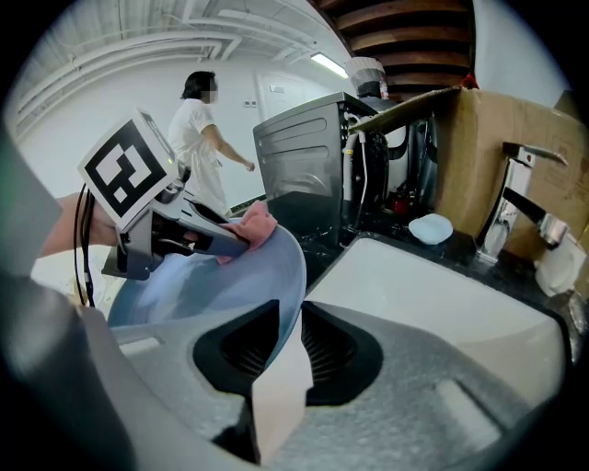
camera range to the spot at (x=228, y=281): 157 millimetres.
camera range to the spot at (x=300, y=258): 132 millimetres.
camera range to the spot at (x=256, y=218): 192 millimetres.
camera range to the spot at (x=216, y=244): 145 millimetres.
camera range to the spot at (x=244, y=207): 2090 millimetres.
camera range to the spot at (x=304, y=155): 503 millimetres.
the spot at (x=333, y=280) distance from viewpoint: 160 millimetres.
the spot at (x=244, y=207) to the spot at (x=256, y=218) dist: 2053 millimetres.
